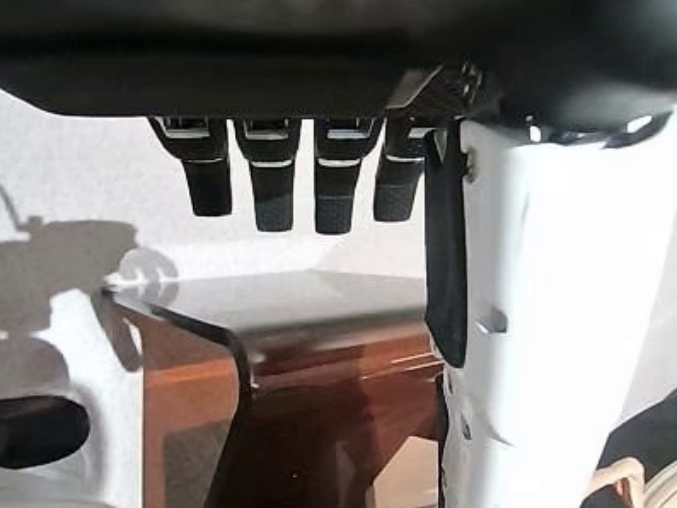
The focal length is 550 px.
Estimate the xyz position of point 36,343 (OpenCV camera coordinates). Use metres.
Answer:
(-0.295, 0.088, 0.522)

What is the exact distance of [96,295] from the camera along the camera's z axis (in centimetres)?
56.0

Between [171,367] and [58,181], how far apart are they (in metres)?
0.229

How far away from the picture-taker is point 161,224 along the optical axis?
61.3cm

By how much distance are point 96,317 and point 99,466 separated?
148 millimetres

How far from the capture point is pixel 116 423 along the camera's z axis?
1.806 ft

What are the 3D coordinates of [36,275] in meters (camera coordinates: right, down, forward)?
(-0.300, 0.021, 0.532)

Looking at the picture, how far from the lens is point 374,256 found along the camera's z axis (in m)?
0.776

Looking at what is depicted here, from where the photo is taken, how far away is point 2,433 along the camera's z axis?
0.460m

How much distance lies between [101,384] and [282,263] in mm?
254

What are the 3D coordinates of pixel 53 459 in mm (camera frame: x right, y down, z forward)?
(-266, 192, 496)

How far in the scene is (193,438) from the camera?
0.590 m

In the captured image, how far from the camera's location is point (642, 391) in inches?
42.52

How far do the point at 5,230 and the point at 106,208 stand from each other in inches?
3.89

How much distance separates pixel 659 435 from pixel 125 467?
537 mm

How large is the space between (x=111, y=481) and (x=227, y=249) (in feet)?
0.910

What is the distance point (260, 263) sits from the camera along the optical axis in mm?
675

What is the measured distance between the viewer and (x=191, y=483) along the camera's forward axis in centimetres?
58.2
